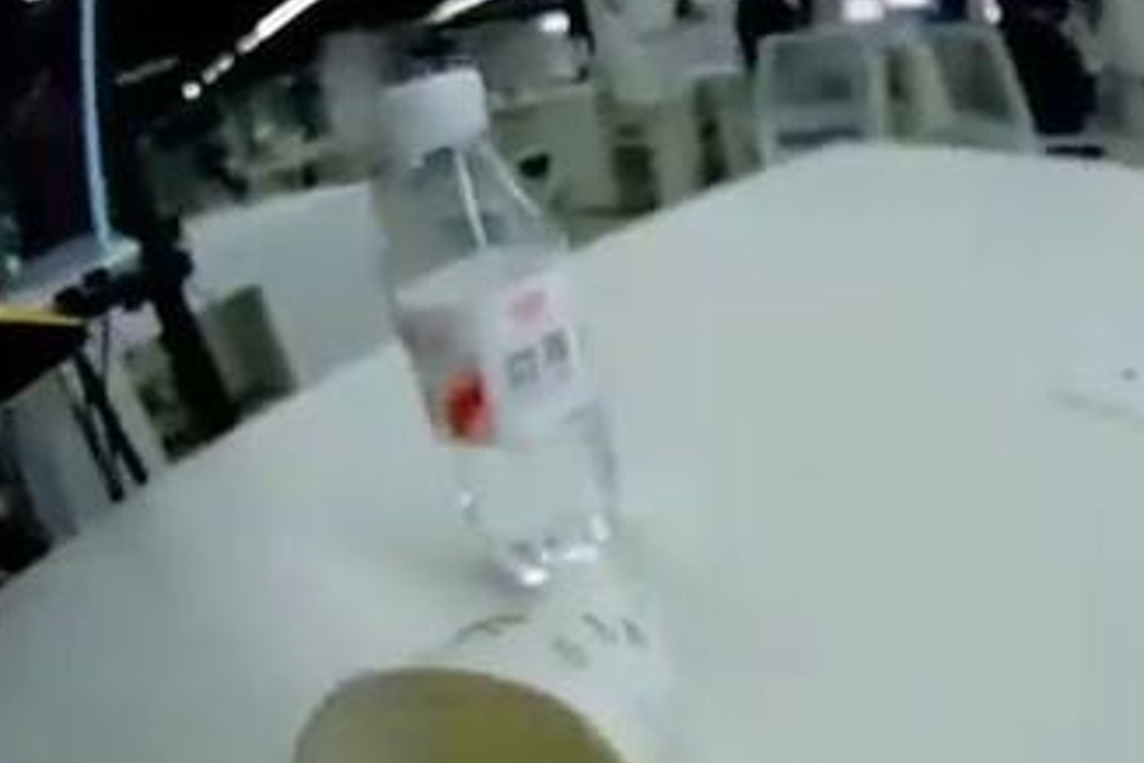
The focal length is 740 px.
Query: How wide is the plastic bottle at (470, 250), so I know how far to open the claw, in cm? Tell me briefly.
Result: I'd say 5.4 cm.
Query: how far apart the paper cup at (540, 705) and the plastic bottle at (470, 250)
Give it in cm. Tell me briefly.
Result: The distance is about 14.3 cm.
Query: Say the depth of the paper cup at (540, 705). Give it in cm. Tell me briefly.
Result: Depth: 11.0 cm.
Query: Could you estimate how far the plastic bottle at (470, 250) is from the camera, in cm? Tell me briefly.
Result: Close to 20.7 cm.
